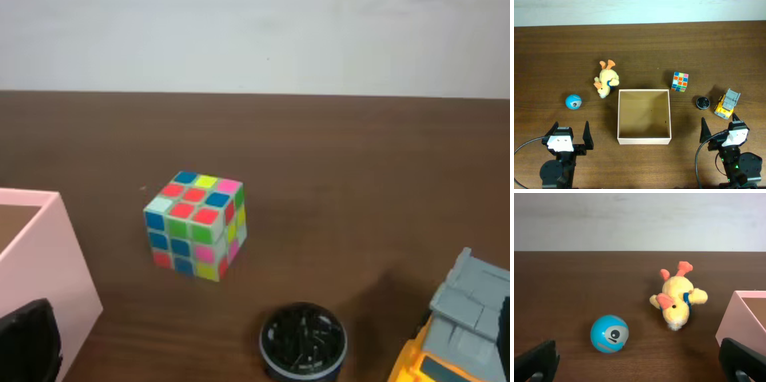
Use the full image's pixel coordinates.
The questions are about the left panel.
From the camera's perspective on the wrist, up or down to point at the yellow toy truck at pixel (460, 349)?
down
Estimate how far the black round disc at pixel (302, 342) sits to the left or right of the gripper tips.
20 millimetres right
Which way is the colour cube at pixel (195, 223) from the fingertips, left or right, and how far?
51 millimetres left
